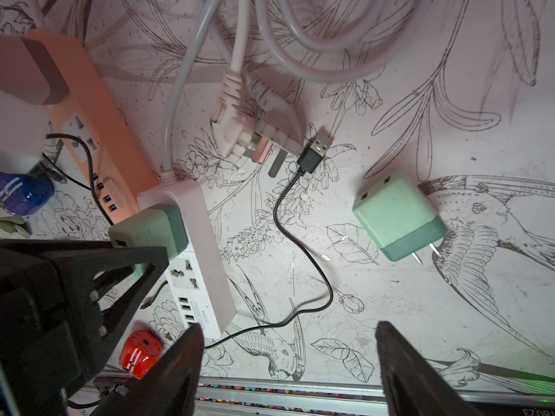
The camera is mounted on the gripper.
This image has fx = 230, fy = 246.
the white power strip seen at (194, 273) from gripper fingertips	16.2 centimetres.
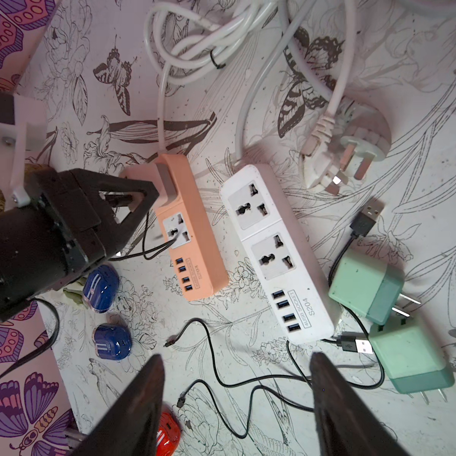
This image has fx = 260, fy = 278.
the peach power strip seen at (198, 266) from gripper fingertips	19.7 centimetres.
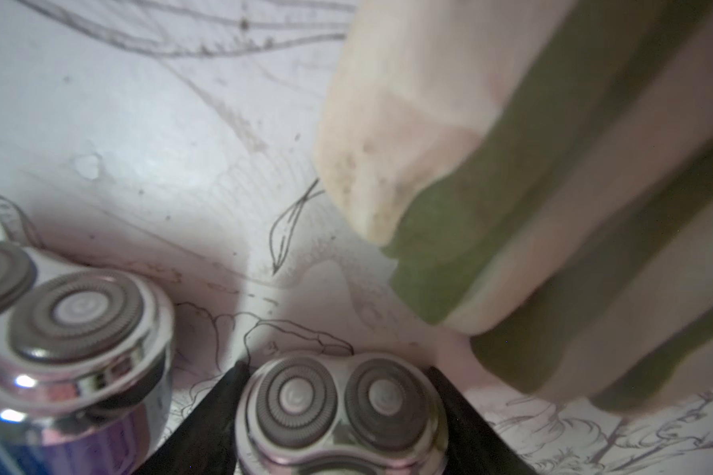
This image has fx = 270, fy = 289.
the green-striped cloth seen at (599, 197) from gripper fingertips	8.7 centimetres.
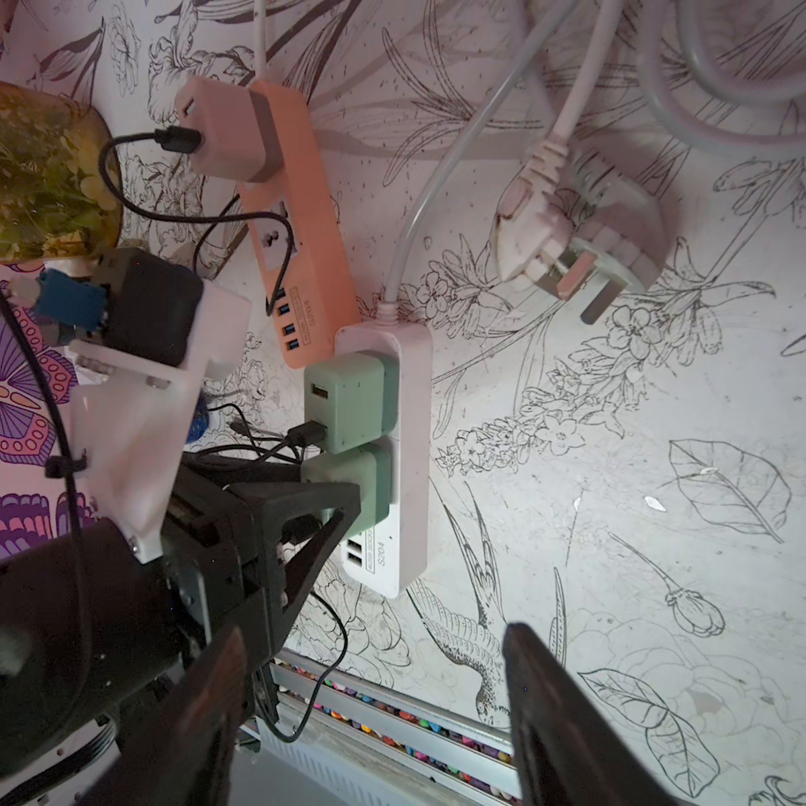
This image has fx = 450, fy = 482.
the white power strip seen at (394, 541) from gripper fingertips	18.1 centimetres.
